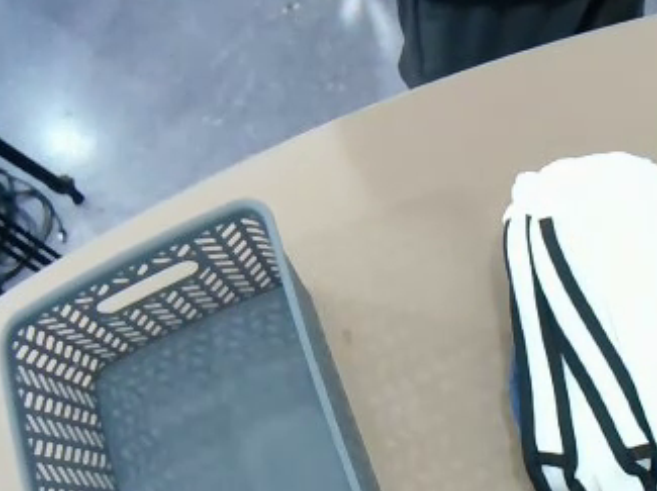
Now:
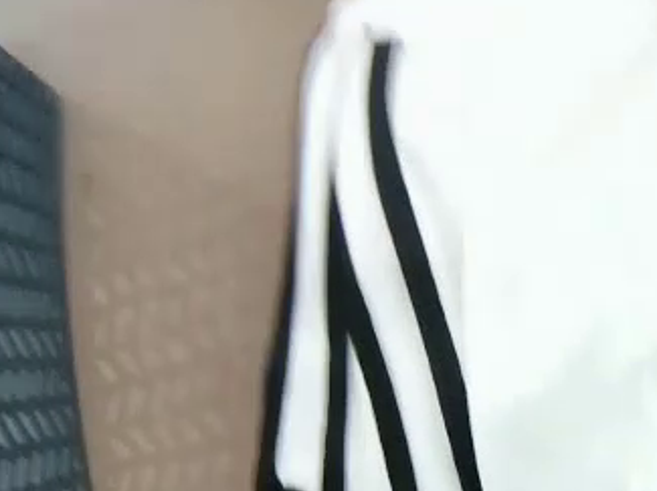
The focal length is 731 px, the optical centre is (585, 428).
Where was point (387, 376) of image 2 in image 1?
[586, 372]
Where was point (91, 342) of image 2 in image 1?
[374, 426]
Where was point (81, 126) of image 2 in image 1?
[330, 302]
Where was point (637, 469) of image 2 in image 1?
out of view
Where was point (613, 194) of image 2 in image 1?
out of view
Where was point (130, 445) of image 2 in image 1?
[415, 482]
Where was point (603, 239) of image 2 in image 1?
out of view
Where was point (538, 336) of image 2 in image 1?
[655, 335]
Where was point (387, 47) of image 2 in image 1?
[545, 218]
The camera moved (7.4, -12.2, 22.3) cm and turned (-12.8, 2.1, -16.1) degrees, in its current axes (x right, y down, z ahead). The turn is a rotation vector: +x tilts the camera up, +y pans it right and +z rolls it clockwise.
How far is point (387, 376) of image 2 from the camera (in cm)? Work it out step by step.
In image 1: (586, 372)
Lens distortion: small
Without the rotation = (586, 372) rotated by (12.8, -2.1, 16.1) degrees = (599, 203)
Disparity in x = 599 - 387 = 212 px
Pixels from centre = 599 - 585 = 14 px
Depth = (focal length * move right - pixels from centre * move ahead) / disparity = (731 * 7.4 - 14 * 22.3) / 212 = (5409.4 - 312.2) / 212 = 5097.2 / 212 = 24.0 cm
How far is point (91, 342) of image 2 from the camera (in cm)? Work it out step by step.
In image 1: (374, 426)
Lens distortion: too large to triangulate
Estimated depth: about 28.0 cm
